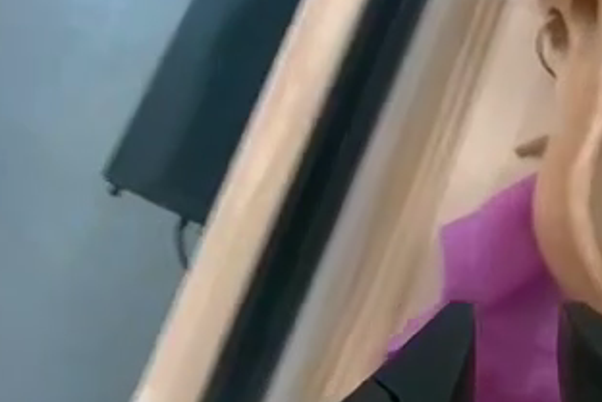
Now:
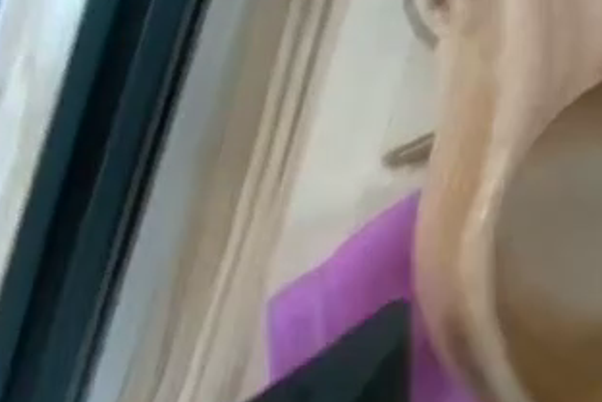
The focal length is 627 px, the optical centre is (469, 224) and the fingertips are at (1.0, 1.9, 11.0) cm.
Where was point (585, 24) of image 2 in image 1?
out of view
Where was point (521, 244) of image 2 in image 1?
out of view
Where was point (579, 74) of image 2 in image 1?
out of view
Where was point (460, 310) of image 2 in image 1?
[570, 241]
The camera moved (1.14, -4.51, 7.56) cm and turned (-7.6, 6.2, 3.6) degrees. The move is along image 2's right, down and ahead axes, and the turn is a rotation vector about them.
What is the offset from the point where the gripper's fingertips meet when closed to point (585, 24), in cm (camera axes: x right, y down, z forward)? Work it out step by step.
In image 1: out of view, so can't triangulate
Depth: about 10.5 cm
Right of the camera = (x - centre x) * depth / focal length = (585 - 469) * 10.5 / 627 = 1.9 cm
Down from the camera = (y - centre y) * depth / focal length = (24 - 224) * 10.5 / 627 = -3.3 cm
Offset = (right, down, depth) - fingertips = (1.9, -3.3, 10.5) - (1.0, 1.9, 11.0) = (0.9, -5.2, -0.5) cm
Is that point where the fingertips would close? no
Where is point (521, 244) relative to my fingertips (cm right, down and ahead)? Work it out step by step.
In image 1: out of view, so can't triangulate
Depth: about 15.7 cm
Right of the camera = (x - centre x) * depth / focal length = (521 - 469) * 15.7 / 627 = 1.3 cm
Down from the camera = (y - centre y) * depth / focal length = (244 - 224) * 15.7 / 627 = 0.5 cm
Offset = (right, down, depth) - fingertips = (1.3, 0.5, 15.7) - (1.0, 1.9, 11.0) = (0.3, -1.4, 4.7) cm
Is that point where the fingertips would close? no
